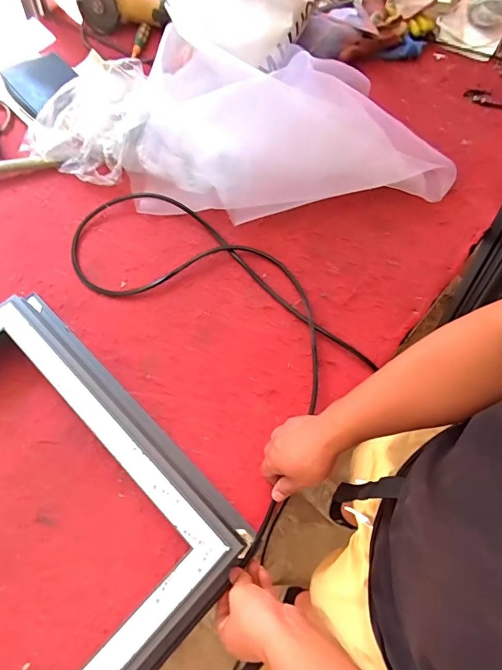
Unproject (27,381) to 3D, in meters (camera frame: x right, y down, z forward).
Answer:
(-0.372, 0.077, 0.661)

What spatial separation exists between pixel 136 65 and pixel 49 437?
719 mm

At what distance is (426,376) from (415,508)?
0.129 meters

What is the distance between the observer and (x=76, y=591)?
54.8 cm

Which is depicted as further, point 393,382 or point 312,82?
point 312,82

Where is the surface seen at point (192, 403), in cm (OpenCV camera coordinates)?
(-9.7, 11.4, 65.9)

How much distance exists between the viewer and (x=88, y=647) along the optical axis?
0.517 m

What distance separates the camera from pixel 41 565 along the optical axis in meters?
0.559

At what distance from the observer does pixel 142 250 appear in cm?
78.4

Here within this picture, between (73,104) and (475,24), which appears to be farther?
(475,24)

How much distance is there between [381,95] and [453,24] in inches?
16.76

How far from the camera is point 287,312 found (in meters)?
0.728

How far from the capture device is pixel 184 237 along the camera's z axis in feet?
2.628

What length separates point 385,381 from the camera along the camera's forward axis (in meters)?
0.448

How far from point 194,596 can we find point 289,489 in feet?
0.589

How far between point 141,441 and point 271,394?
0.220m

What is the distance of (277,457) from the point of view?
54.8 cm

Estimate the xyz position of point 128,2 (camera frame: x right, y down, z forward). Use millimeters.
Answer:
(-318, -864, 1034)

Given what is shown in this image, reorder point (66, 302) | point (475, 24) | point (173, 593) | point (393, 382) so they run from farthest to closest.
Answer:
point (475, 24) → point (66, 302) → point (173, 593) → point (393, 382)

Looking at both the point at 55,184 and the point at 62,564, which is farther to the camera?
the point at 55,184

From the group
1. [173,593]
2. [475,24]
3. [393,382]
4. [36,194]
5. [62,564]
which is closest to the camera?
[393,382]

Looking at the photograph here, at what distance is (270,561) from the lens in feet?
4.238

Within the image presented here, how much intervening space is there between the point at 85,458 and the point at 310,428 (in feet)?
1.173
